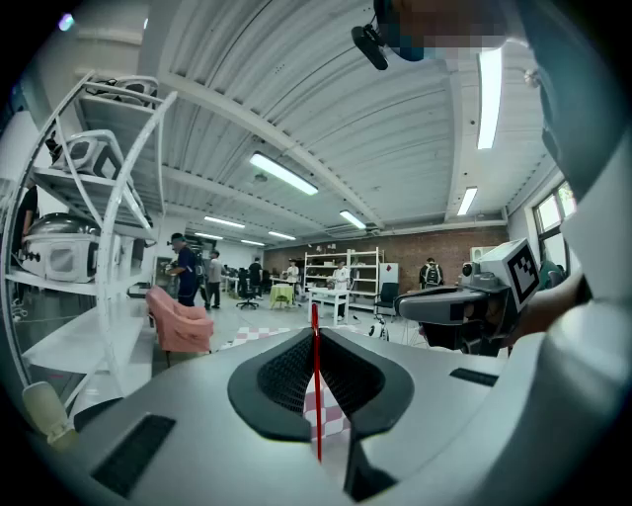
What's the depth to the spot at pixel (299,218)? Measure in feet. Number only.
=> 15.3
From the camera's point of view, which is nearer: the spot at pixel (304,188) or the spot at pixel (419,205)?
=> spot at pixel (304,188)
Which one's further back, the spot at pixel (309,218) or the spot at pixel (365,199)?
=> spot at pixel (309,218)
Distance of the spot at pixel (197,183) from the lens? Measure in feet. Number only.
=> 8.1
